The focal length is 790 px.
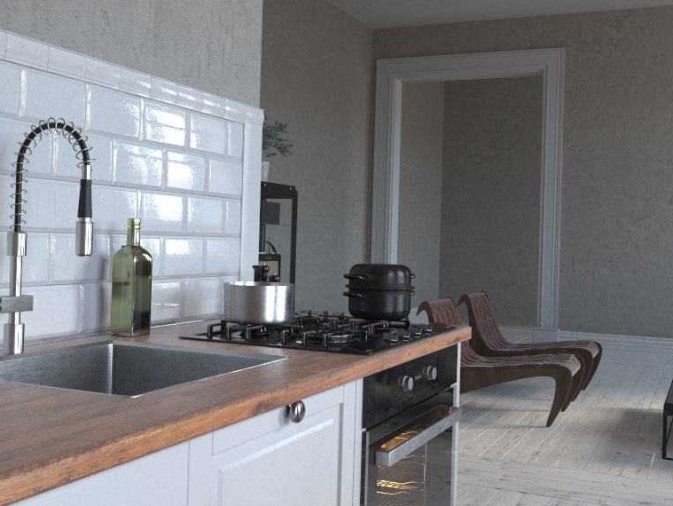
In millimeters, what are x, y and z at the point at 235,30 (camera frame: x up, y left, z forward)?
(706, 320, 2512)

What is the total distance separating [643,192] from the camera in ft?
22.9

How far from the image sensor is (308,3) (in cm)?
694

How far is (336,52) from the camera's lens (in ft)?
24.5

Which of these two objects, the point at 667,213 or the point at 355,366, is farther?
the point at 667,213

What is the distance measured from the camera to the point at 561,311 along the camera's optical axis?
7305mm

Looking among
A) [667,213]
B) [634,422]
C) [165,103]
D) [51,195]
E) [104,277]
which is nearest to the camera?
[51,195]

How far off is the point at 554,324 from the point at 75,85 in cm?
615

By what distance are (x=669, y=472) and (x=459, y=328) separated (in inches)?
86.1

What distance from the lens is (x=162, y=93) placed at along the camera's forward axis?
7.04 ft

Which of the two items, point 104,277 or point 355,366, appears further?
point 104,277

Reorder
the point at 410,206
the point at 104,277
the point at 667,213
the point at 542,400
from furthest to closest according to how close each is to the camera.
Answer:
1. the point at 410,206
2. the point at 667,213
3. the point at 542,400
4. the point at 104,277

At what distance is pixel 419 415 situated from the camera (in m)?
1.96

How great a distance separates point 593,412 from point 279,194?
256cm

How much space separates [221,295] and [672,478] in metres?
2.51

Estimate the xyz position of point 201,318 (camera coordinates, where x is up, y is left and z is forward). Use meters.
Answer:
(-0.19, 0.39, 2.34)

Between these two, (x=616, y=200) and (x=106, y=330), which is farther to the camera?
(x=616, y=200)

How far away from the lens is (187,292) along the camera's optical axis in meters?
2.28

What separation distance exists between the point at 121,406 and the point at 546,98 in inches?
268

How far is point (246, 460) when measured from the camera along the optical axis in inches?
50.8

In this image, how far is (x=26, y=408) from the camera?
3.70ft

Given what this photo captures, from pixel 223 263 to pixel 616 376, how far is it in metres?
4.99

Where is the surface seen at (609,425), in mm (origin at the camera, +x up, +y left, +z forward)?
(-1060, -1675, 4730)
